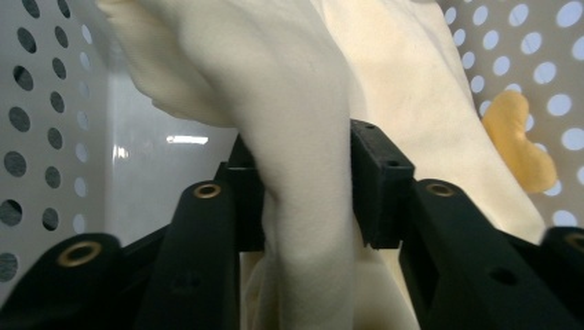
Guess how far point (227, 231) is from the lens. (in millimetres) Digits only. 63
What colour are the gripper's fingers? Black
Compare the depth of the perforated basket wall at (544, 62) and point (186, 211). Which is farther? perforated basket wall at (544, 62)
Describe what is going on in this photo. A black two-fingered gripper is reaching into a light grey container with round holes in its sides. Pale yellow fabric lies between the gripper's fingers and spreads across part of the container. A small orange-yellow item rests near the right side.
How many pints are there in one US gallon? Eight pints
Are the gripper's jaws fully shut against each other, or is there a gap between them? There is a gap between them
